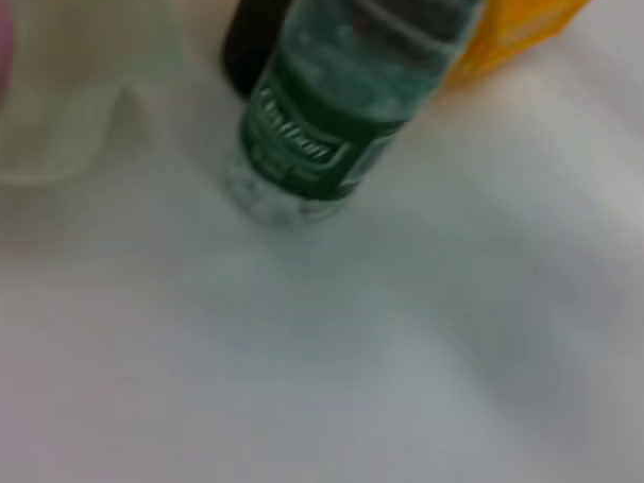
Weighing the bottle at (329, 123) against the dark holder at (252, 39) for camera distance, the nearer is the bottle.
